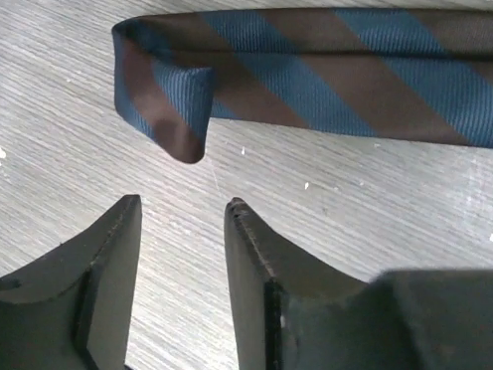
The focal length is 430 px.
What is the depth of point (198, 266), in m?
0.243
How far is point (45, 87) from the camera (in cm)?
25.3
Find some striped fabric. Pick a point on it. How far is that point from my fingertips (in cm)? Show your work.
Where the fingertips would meet: pixel (179, 206), depth ≈ 14.9 cm
Striped fabric: pixel (464, 79), depth ≈ 16.3 cm
Ahead = object depth − fingertip depth = 16.3 − 14.9 = 1.4 cm
Right of the fingertips ≈ 10.8 cm
Down from the fingertips ≈ -4.7 cm
Straight-line distance = √(ahead² + right² + down²) = √(1.4² + 10.8² + (-4.7)²) = 11.9 cm
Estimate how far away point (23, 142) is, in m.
0.271
